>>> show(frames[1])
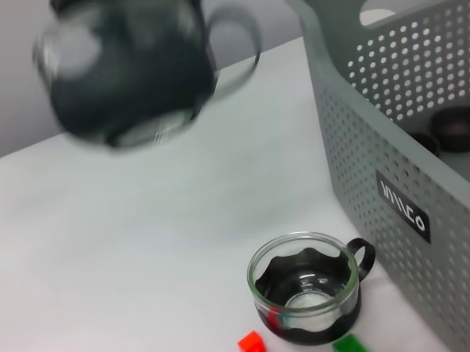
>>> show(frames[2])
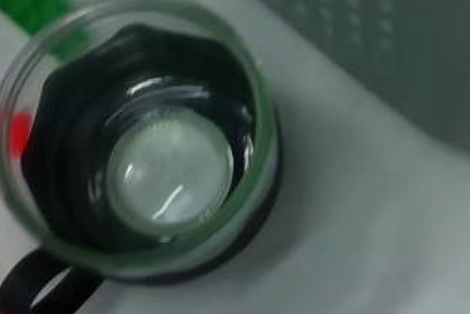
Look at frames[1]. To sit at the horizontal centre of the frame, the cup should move left.
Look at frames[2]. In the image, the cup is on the left.
